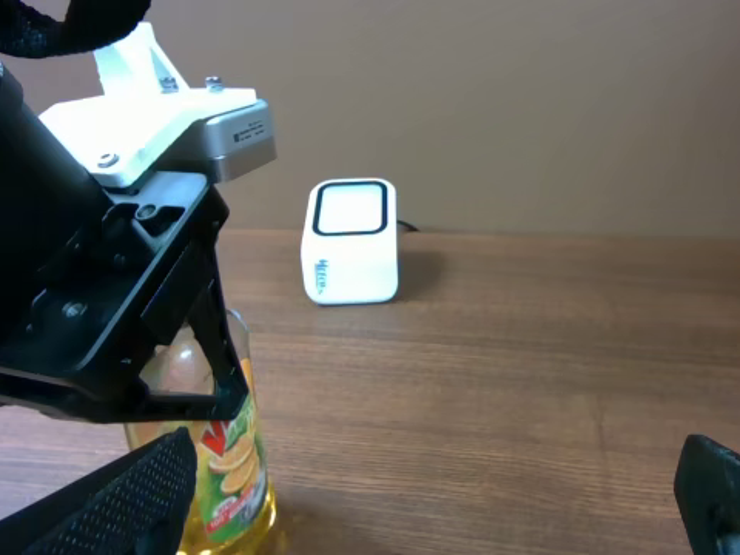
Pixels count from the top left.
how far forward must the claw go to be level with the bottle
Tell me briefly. Estimated 9.2 cm.
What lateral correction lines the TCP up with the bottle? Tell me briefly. Estimate: 9.8 cm to the left.
